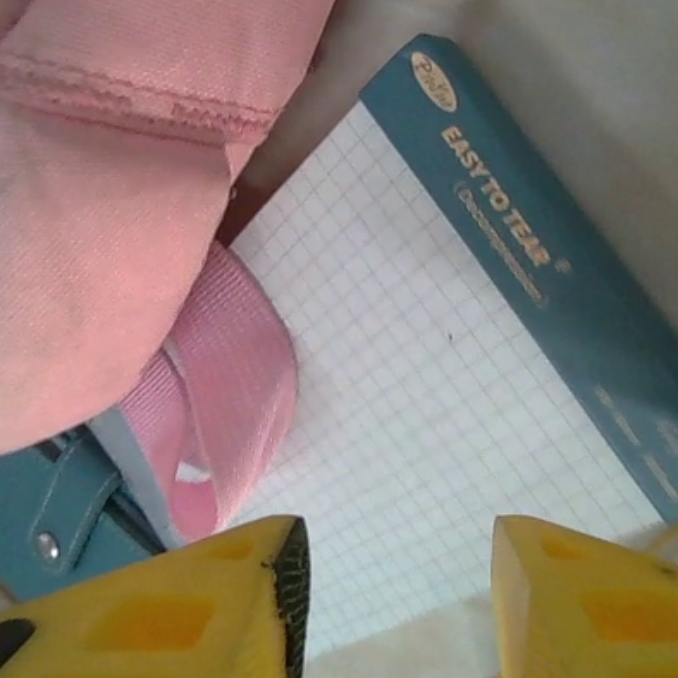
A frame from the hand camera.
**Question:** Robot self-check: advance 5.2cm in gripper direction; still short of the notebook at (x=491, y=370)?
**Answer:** no

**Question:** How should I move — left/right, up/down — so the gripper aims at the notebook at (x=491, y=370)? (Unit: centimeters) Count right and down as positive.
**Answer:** 1.7, -0.5

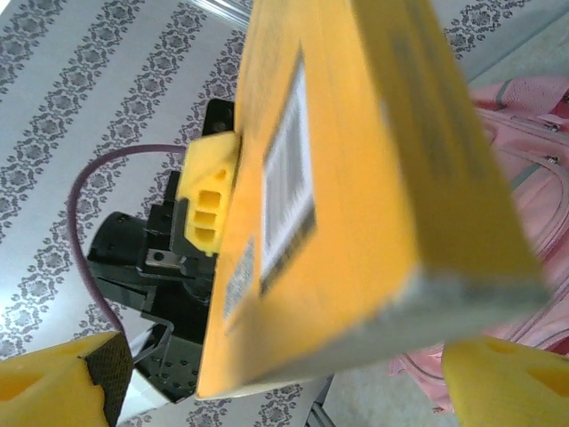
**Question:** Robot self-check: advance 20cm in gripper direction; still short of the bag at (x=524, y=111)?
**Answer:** yes

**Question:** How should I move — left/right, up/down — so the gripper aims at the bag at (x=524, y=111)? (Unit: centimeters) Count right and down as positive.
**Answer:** 28.1, -0.8

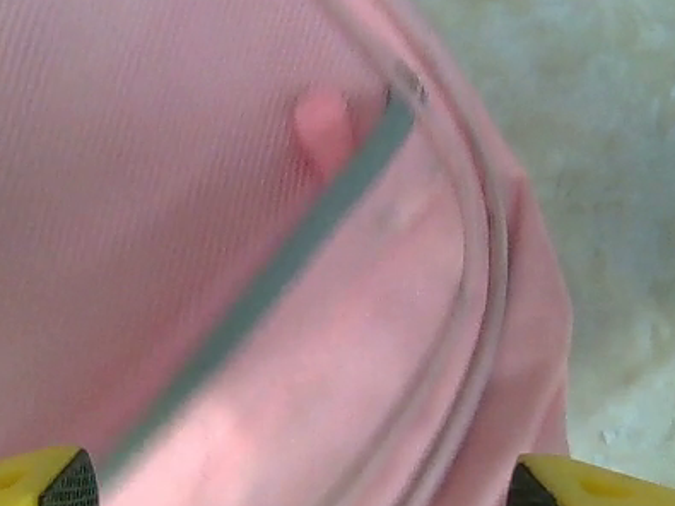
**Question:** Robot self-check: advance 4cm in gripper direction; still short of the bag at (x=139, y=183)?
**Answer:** yes

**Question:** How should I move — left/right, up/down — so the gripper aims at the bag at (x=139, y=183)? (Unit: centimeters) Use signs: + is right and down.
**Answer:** -4.4, -0.6

